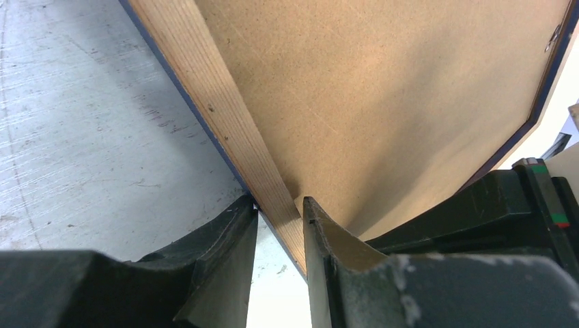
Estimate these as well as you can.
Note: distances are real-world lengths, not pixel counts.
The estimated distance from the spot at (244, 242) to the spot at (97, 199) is six centimetres.
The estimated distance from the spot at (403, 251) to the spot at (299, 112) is eleven centimetres.
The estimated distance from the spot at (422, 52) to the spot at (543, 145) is fifty-two centimetres.
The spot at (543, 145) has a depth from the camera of fifty-two centimetres.
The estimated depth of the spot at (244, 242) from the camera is eleven centimetres.
